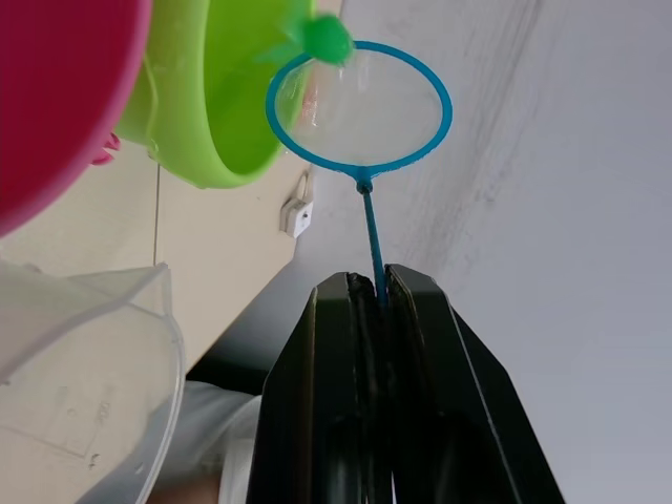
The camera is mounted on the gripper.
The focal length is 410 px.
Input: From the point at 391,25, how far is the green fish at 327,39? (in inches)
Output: 16.2 in
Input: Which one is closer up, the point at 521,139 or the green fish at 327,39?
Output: The green fish at 327,39
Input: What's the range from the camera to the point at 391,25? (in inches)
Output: 21.0 in
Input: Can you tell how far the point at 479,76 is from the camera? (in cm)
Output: 54.5 cm
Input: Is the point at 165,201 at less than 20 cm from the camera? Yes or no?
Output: No
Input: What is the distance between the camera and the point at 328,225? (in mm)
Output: 664 mm
